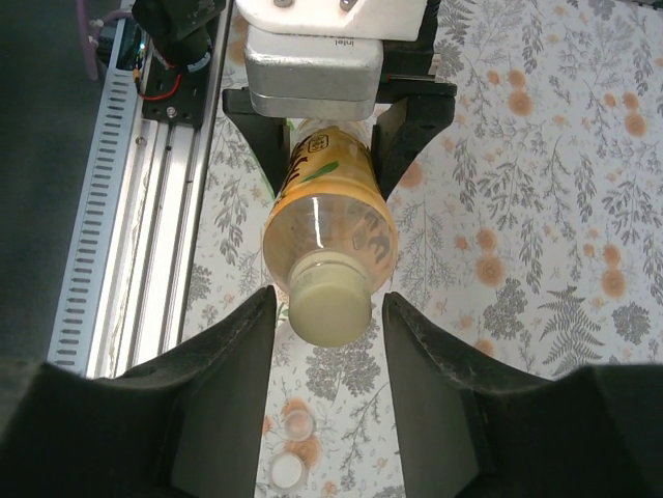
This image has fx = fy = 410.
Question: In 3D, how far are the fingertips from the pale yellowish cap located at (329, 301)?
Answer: 0.4 cm.

